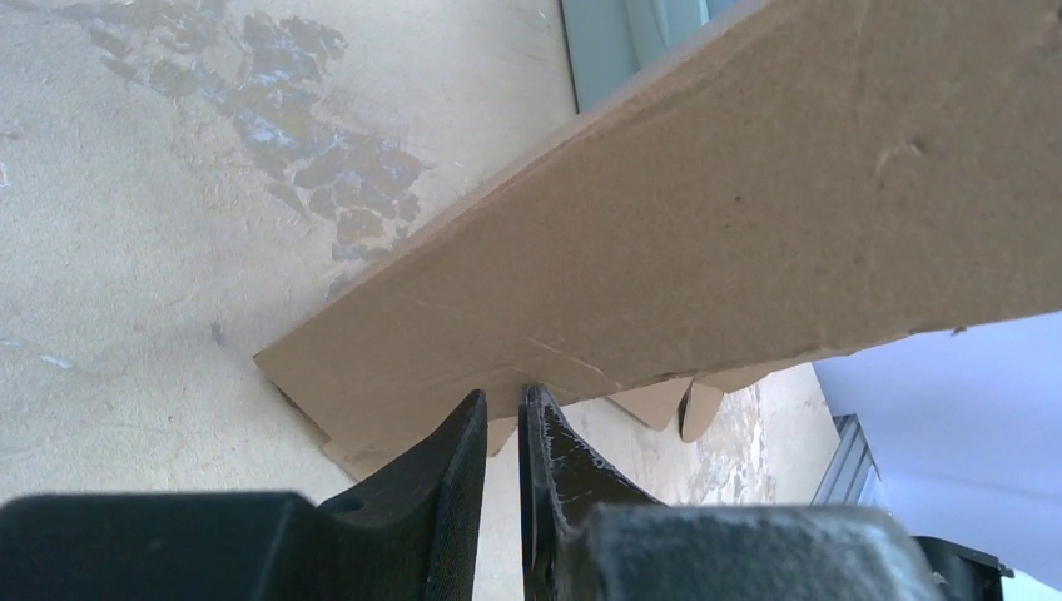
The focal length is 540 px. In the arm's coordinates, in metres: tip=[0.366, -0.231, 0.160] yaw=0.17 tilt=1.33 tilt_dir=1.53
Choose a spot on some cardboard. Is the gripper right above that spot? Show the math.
Cardboard: pixel (790, 209)
Spot straight below the gripper: (354, 440)
Error right in the picture ≈ 0.002 m
Error up in the picture ≈ 0.020 m
Picture right, in the arm's axes = (cos(yaw), sin(yaw)) = (cos(0.17), sin(0.17)) = (0.986, 0.169)
Picture up, in the arm's axes = (-sin(yaw), cos(yaw)) = (-0.169, 0.986)
Move = error right × picture right + error up × picture up = 0.002 × (0.986, 0.169) + 0.020 × (-0.169, 0.986) = (-0.001, 0.020) m
Goal = tip + move = (0.366, -0.231) + (-0.001, 0.020) = (0.365, -0.211) m
Length of the move = √((-0.001)² + 0.020²) = 0.02002 m
Lined up (within 0.02 m)? 0.02002 ≥ 0.02, so no
